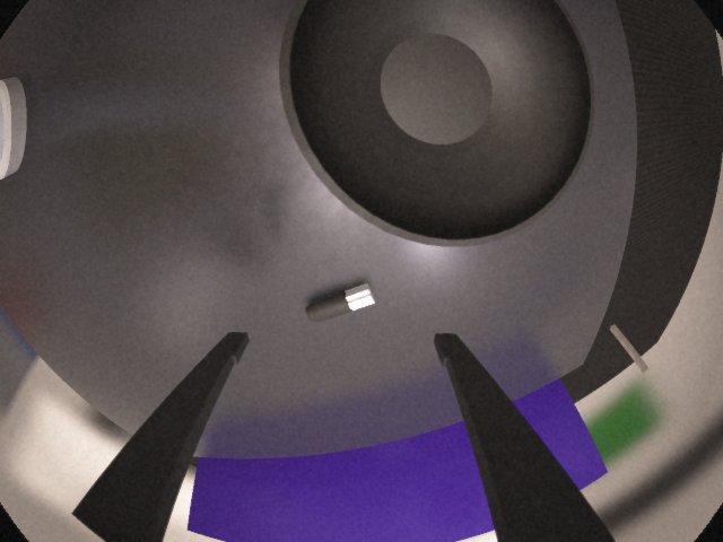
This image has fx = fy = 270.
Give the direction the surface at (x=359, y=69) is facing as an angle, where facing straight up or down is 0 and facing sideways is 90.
~31°

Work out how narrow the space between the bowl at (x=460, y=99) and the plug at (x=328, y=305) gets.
~2in

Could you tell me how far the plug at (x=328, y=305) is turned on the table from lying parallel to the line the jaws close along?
~21°

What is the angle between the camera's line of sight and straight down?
~34°

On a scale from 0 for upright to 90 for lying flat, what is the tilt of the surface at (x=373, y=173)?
~46°

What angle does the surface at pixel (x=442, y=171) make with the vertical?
~57°

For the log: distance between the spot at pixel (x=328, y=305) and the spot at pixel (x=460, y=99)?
~5in

